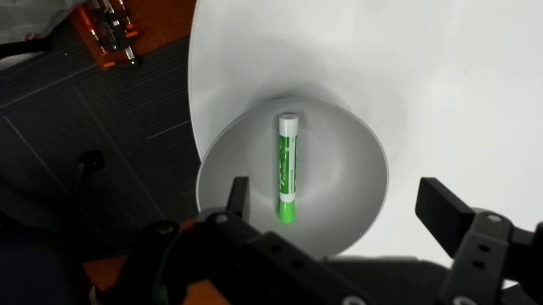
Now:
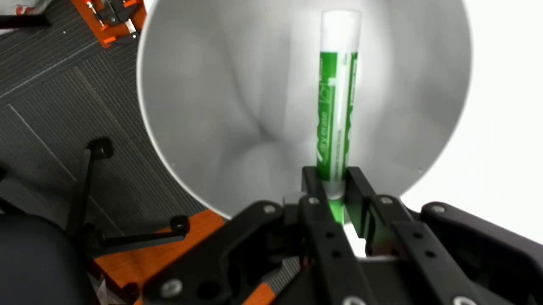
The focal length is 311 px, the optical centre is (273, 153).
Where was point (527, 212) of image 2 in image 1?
[437, 248]
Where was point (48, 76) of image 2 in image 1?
[46, 93]
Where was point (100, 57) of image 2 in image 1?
[98, 78]
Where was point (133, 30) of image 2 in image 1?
[132, 57]
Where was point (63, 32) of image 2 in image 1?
[65, 54]
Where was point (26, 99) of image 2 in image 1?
[23, 112]
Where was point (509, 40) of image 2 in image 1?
[421, 144]
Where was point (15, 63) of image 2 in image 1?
[15, 79]
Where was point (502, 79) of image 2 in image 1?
[417, 167]
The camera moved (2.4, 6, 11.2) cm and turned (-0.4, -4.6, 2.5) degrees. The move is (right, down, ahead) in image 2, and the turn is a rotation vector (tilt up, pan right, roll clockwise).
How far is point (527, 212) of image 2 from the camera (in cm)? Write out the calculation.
In image 1: (437, 248)
Lens distortion: small
Without the rotation = (437, 248) rotated by (0.4, 4.6, -2.5) degrees = (474, 242)
Shift in x = 474 - 527 = -53 px
Pixels from centre = 474 - 273 = 201 px
Depth = (focal length × move right - pixels from centre × move ahead) / shift = (311 × 2.4 - 201 × 11.2) / (-53) = (746.4 - 2251.2) / (-53) = -1504.8 / (-53) = 28.4 cm
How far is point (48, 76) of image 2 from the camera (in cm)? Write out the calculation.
In image 1: (46, 93)
Lens distortion: small
Without the rotation = (46, 93) rotated by (0.4, 4.6, -2.5) degrees = (80, 103)
Shift in x = 80 - 48 = 32 px
Pixels from centre = 80 - 273 = -193 px
Depth = (focal length × move right - pixels from centre × move ahead) / shift = (311 × 2.4 - (-193) × 11.2) / 32 = (746.4 - (-2161.6)) / 32 = 2908 / 32 = 90.9 cm
